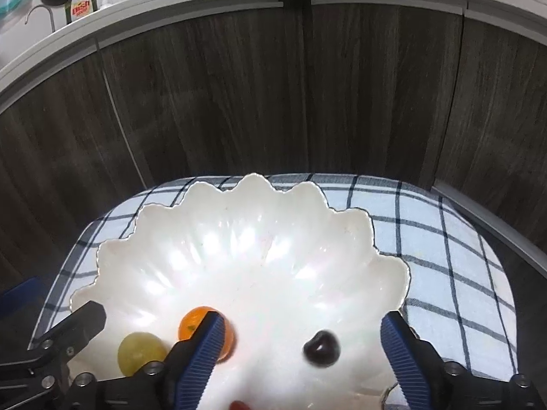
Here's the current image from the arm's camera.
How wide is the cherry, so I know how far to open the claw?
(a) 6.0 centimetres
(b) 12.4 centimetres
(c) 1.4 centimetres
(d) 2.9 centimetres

(d) 2.9 centimetres

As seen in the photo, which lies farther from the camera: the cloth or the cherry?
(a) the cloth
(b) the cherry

(a) the cloth

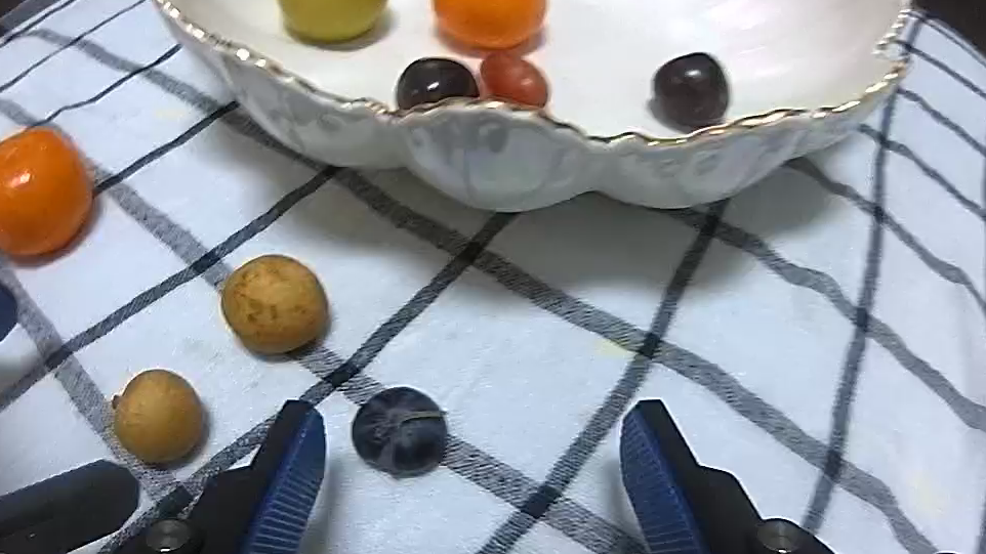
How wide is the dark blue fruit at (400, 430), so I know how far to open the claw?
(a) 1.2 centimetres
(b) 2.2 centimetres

(b) 2.2 centimetres

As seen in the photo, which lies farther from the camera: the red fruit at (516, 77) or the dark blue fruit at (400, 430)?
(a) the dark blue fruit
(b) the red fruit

(b) the red fruit

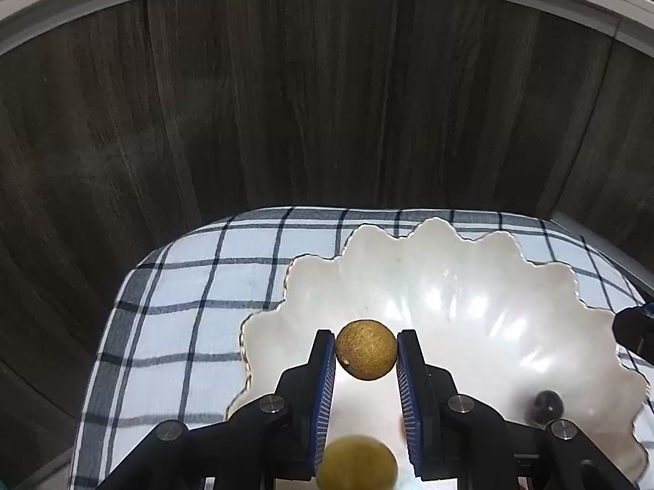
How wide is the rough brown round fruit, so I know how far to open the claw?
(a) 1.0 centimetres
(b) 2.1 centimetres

(b) 2.1 centimetres

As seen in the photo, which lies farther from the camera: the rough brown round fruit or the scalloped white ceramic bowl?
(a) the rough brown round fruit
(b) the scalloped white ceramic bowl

(b) the scalloped white ceramic bowl

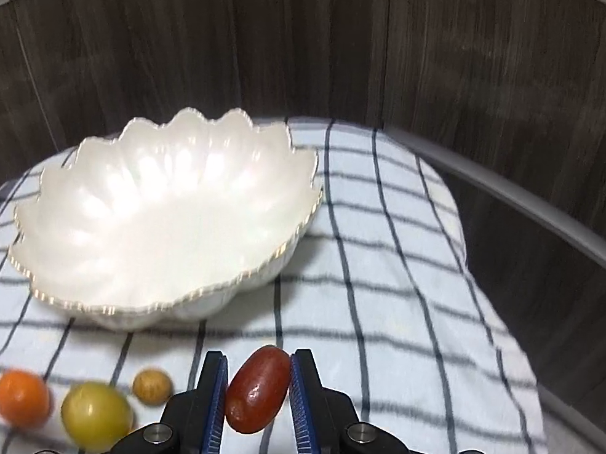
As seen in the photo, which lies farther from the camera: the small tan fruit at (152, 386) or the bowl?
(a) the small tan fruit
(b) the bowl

(b) the bowl

